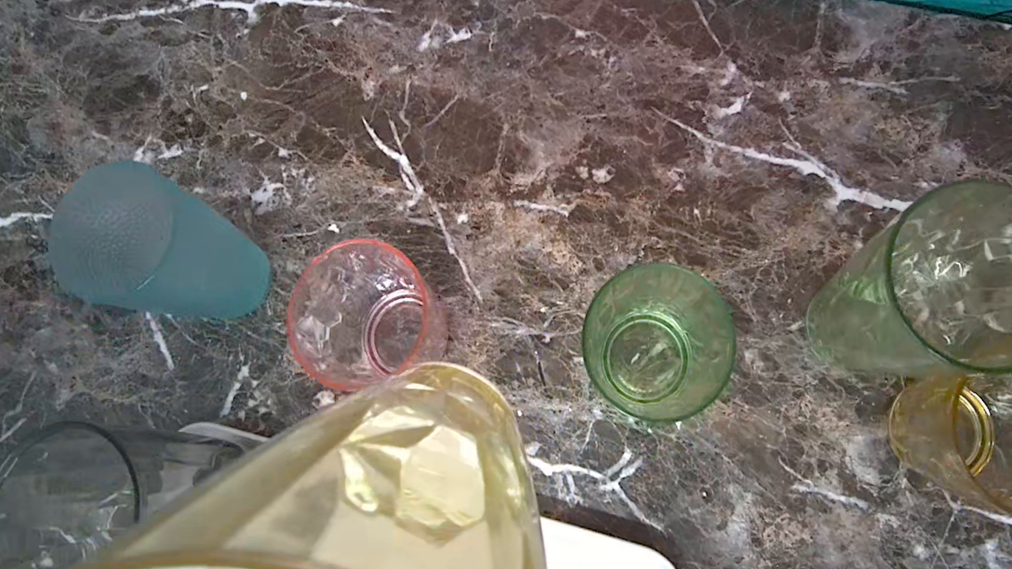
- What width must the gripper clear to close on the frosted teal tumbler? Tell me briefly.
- It measures about 7.3 centimeters.
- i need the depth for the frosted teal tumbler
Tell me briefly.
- That's 32.1 centimeters.
